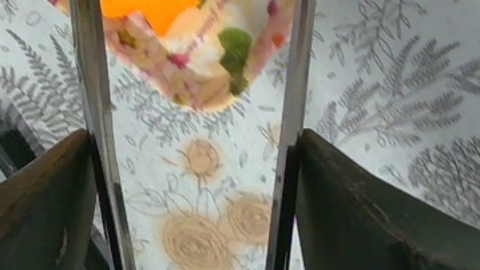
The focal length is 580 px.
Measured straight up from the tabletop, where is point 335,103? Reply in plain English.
Its height is 0.0 in.
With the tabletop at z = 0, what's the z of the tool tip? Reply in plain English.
The drop is 3.9 in.
